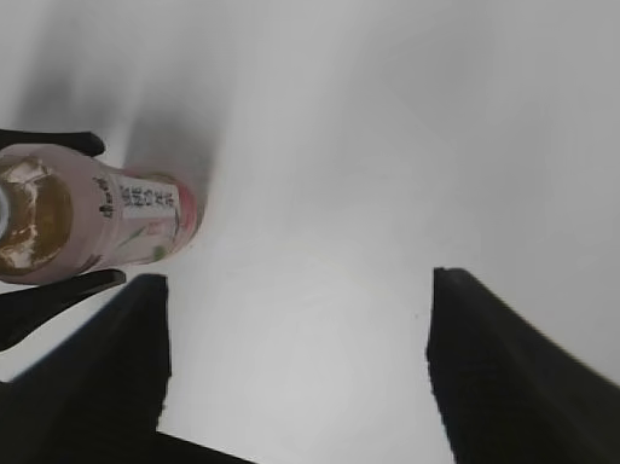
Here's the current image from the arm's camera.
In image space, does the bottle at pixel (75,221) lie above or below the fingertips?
above
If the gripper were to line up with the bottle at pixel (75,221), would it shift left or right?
left
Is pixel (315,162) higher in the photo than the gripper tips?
yes
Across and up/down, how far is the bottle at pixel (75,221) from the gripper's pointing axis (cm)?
left: 9.0 / down: 3.9
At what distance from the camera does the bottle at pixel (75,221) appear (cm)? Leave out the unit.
24.4
